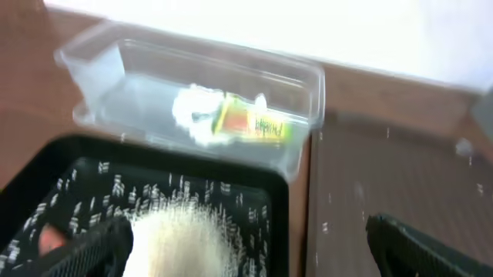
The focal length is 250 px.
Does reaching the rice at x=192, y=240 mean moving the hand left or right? Confirmed: left.
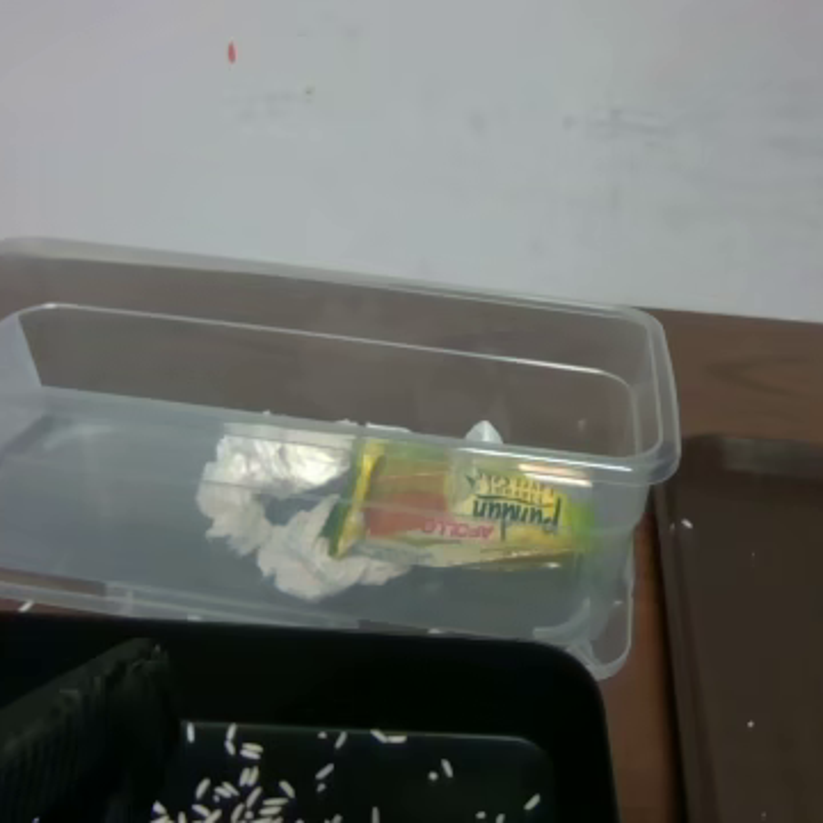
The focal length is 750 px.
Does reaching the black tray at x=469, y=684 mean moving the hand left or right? Confirmed: left.
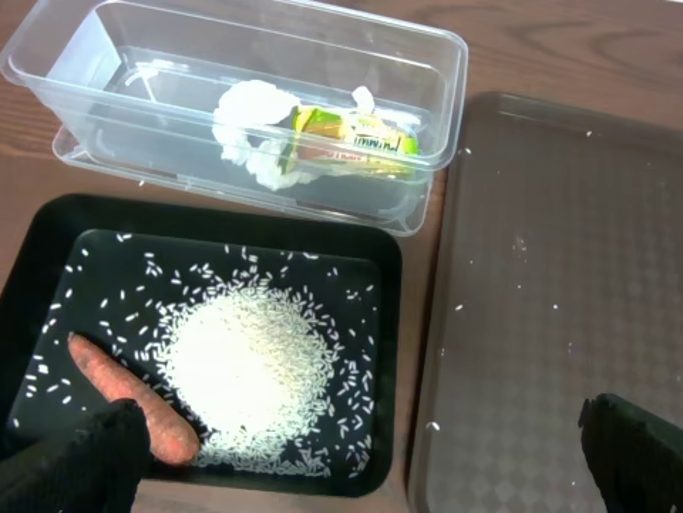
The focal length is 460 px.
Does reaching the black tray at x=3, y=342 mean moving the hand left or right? Confirmed: left.
